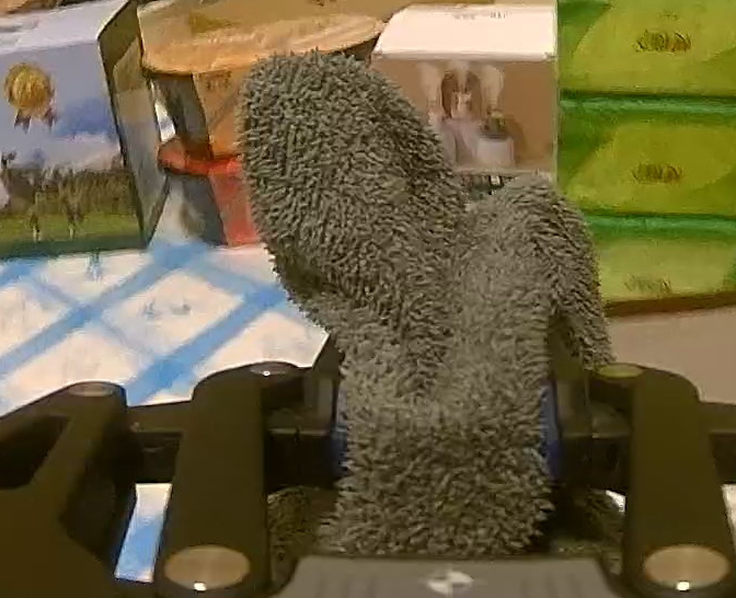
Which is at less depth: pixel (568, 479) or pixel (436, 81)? pixel (568, 479)
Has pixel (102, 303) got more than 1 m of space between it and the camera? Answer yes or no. no
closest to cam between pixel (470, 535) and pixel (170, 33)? pixel (470, 535)
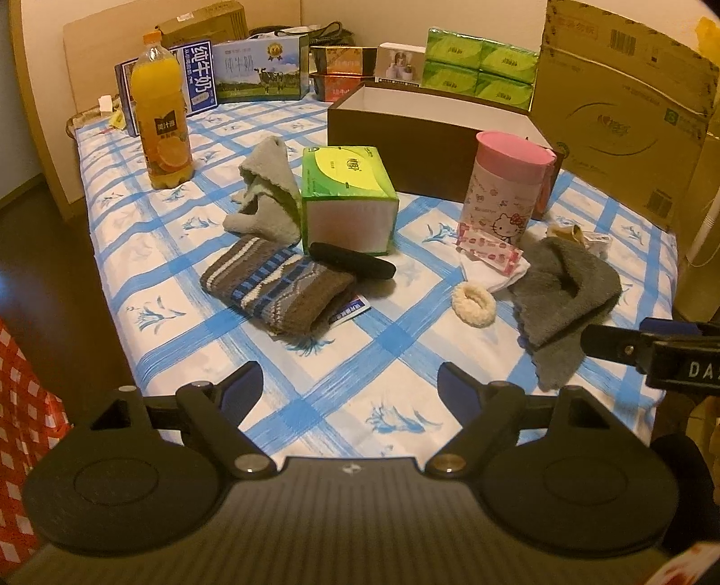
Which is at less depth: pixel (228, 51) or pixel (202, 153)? pixel (202, 153)
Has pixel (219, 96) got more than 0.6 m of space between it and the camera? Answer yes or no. yes
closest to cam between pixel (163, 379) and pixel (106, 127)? pixel (163, 379)
